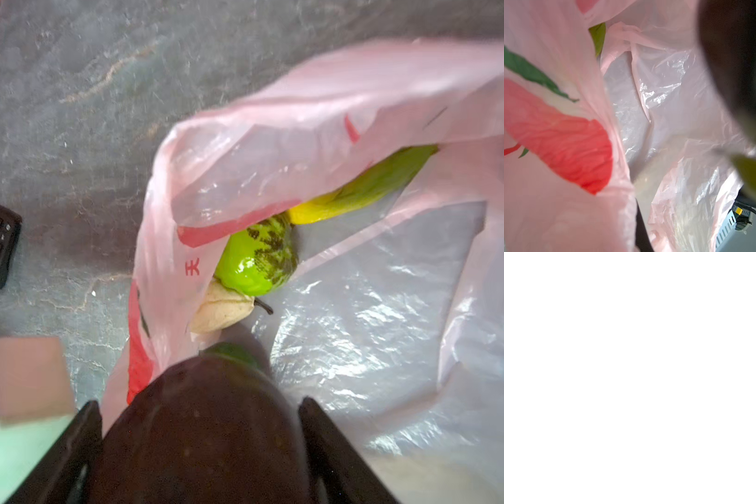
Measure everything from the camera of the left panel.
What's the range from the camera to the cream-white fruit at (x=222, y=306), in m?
0.285m
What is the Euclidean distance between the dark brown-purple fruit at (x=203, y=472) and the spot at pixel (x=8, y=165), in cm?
58.6cm
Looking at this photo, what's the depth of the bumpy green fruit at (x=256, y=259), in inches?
9.9in
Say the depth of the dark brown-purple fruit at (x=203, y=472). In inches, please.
2.4in
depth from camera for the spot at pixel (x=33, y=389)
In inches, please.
3.1in
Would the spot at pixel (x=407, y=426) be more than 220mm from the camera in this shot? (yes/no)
yes
